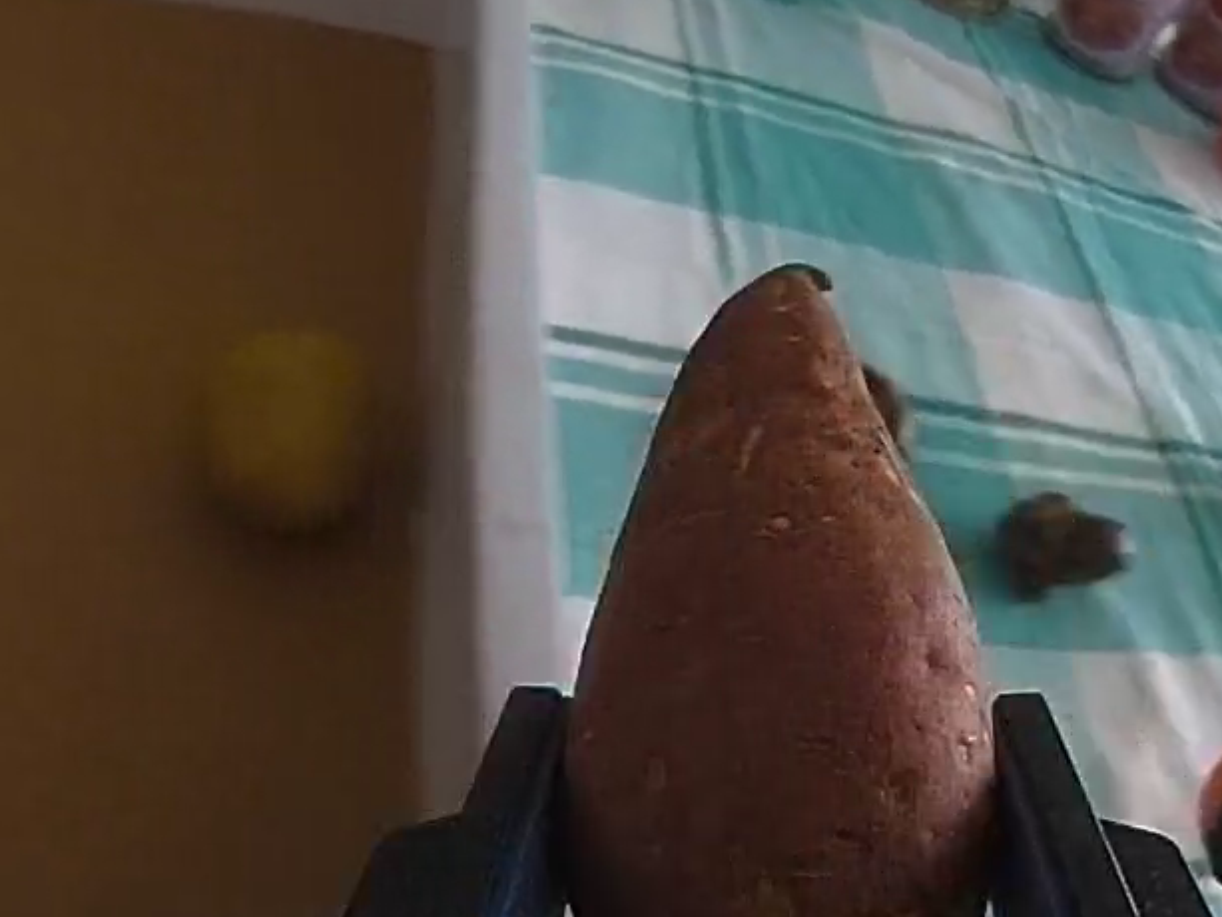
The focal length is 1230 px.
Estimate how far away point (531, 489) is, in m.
0.214
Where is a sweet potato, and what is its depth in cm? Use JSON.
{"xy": [776, 780], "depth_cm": 9.6}
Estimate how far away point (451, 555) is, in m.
0.236
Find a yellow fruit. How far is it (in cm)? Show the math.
Position in the image: (288, 427)
Edge pixels: (288, 331), (288, 537)
Size in the image = 537 - 331 = 206 px
True size: about 4.8 cm
Distance from the camera = focal length * true size / size in the image = 1230 * 4.8 / 206 = 28.7 cm
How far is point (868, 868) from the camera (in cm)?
9.4
